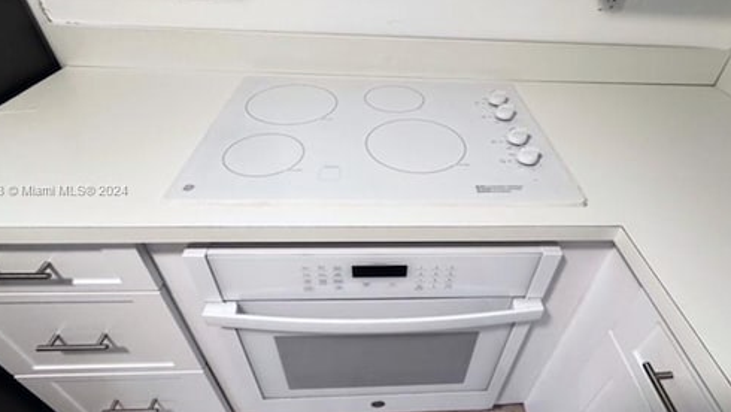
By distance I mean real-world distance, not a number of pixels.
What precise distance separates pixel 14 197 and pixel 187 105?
334 mm

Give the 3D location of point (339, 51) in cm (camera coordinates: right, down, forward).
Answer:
(-6, -37, 95)

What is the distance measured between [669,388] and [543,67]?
75 centimetres

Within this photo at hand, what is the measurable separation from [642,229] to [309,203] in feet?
1.67

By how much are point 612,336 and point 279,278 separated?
22.6 inches

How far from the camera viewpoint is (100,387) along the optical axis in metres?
0.94

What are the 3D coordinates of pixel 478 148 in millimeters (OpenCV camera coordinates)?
(217, -109, 721)

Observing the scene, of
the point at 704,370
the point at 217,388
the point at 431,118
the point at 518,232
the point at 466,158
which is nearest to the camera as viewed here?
the point at 704,370

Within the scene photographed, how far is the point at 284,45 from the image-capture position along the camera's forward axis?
0.95 m

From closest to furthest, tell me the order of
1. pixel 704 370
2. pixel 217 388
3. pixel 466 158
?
pixel 704 370 < pixel 466 158 < pixel 217 388

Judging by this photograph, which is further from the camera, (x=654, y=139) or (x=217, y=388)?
(x=217, y=388)

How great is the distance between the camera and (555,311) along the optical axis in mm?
762

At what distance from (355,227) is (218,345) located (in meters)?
0.46

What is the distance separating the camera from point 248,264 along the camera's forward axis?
641mm

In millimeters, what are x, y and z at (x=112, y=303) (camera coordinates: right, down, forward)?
(-430, 167, 746)

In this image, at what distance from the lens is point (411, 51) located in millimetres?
940

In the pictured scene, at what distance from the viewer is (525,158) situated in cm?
66

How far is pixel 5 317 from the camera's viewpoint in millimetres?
767

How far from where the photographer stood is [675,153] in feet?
2.31

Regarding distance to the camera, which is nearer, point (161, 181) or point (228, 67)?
point (161, 181)

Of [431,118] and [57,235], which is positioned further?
[431,118]

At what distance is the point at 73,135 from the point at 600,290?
1.00m

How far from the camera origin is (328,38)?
933mm
